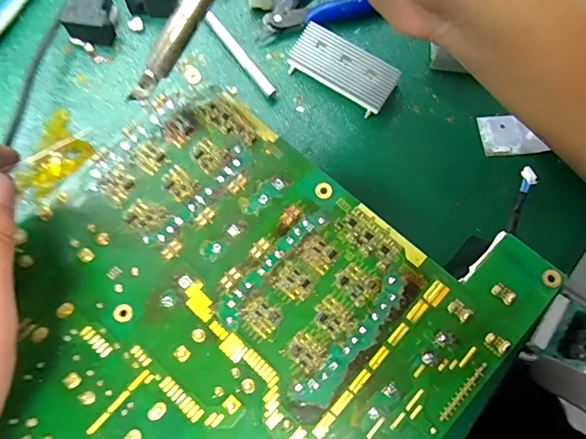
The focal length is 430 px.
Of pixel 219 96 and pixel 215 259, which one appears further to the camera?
pixel 219 96

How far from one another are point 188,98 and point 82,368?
13.2 cm

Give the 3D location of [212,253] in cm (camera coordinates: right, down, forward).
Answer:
(-3.6, 1.5, 19.1)

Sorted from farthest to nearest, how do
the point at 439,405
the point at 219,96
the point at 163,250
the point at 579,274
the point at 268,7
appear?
1. the point at 579,274
2. the point at 268,7
3. the point at 219,96
4. the point at 163,250
5. the point at 439,405

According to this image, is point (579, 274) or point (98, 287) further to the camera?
point (579, 274)

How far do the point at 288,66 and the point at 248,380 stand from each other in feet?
0.669

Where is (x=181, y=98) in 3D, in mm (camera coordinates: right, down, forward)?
(-55, -60, 212)

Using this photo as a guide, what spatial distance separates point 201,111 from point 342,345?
0.128m

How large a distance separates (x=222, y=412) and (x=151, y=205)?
0.095 m

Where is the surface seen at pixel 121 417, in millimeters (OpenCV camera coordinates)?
(-70, 80, 174)

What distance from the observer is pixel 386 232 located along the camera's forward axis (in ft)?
0.621

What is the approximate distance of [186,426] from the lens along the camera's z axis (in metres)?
0.172

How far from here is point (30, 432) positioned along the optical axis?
17.3 centimetres

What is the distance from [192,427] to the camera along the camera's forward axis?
0.172 meters

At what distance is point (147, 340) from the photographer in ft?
0.598

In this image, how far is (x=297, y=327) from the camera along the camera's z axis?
18.2 cm

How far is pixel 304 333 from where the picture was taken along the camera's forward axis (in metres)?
0.180

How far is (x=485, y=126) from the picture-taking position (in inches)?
11.07

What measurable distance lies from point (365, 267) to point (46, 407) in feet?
0.475

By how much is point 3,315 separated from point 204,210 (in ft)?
0.281

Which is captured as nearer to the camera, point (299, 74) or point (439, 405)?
point (439, 405)

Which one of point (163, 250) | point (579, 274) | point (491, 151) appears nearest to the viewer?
point (163, 250)

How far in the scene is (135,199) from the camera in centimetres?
19.8
